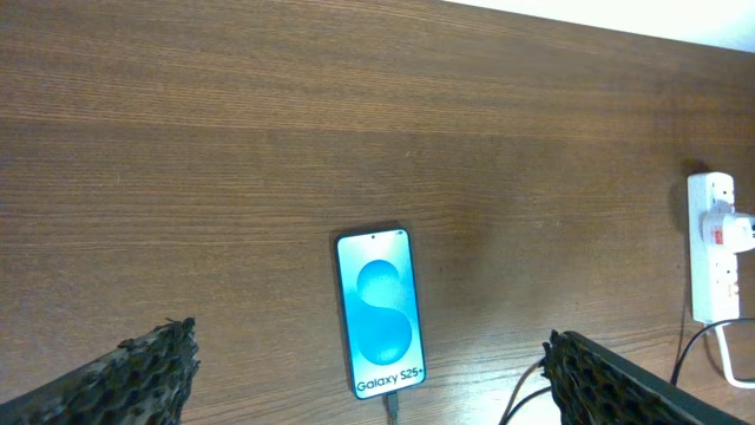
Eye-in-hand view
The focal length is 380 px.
After going 0.3 m forward, am I still short of the phone at 373,253? Yes or no? -> no
Left/right offset of the phone at 373,253 with respect to the end effector (metres)? -> Around 0.005 m left.
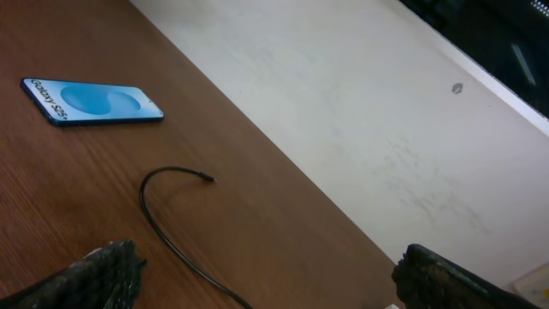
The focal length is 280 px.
After going 0.5 m forward, am I still short of the phone at 73,103? Yes or no? -> no
Left/right offset of the phone at 73,103 with respect to the end effector (metres)? -> Around 0.241 m left.
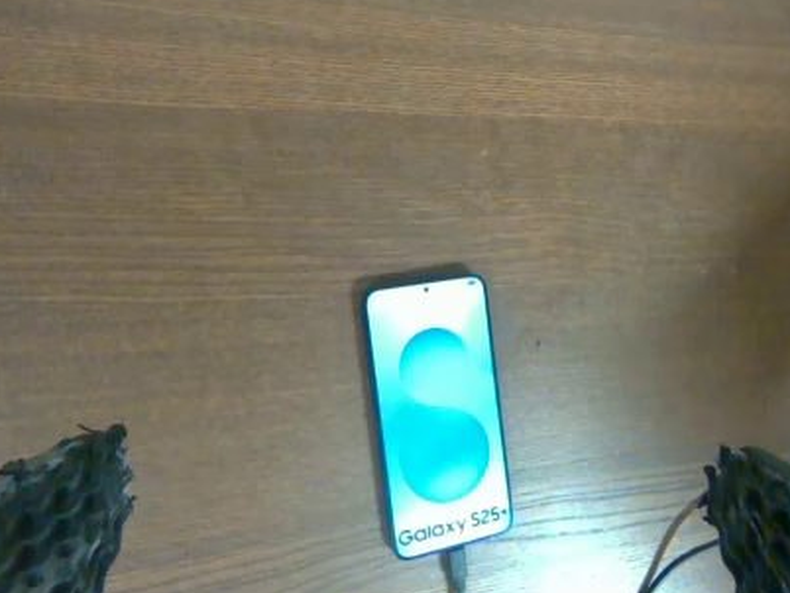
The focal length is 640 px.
After going 0.3 m forward, am I still short of the phone at 427,324? Yes or no? -> no
